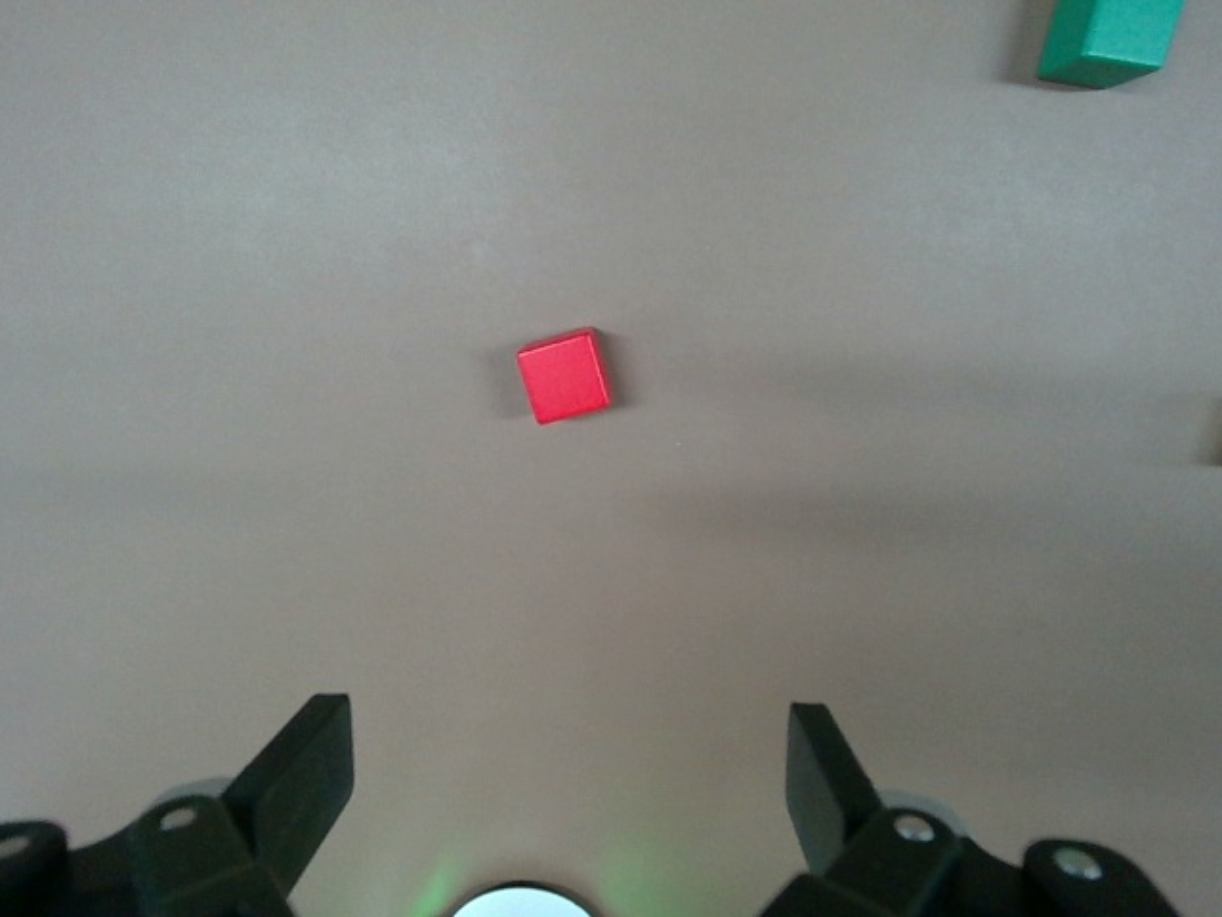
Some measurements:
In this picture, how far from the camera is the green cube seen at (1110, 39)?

Roughly 16.7 inches.

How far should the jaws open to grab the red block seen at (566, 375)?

Something like 2.0 inches.

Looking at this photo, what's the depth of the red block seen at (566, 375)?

It's roughly 18.6 inches from the lens.

